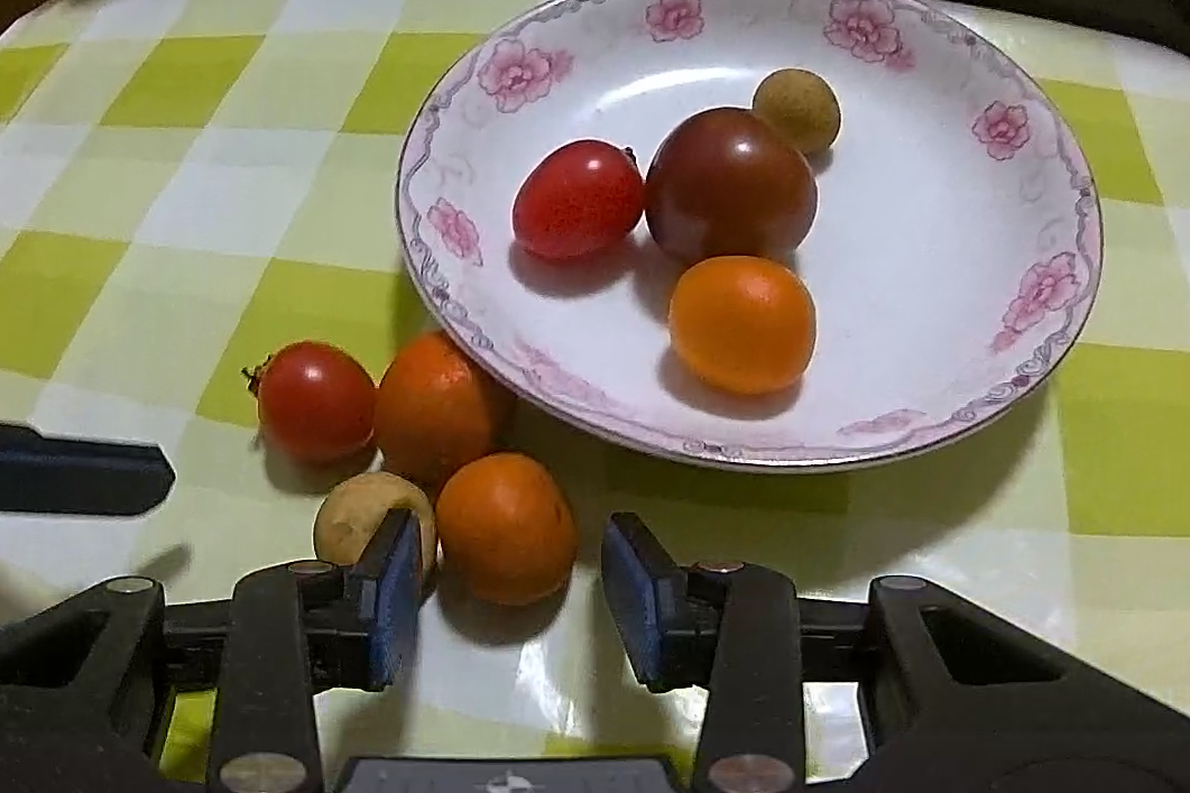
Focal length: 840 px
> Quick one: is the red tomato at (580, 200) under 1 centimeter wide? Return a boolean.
False
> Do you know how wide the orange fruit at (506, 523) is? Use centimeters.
~2.5 centimeters.
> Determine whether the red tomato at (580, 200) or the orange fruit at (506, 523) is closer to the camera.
The orange fruit.
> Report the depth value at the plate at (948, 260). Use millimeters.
~200 millimeters.
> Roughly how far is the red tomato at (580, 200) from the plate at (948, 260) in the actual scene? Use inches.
~3.9 inches.
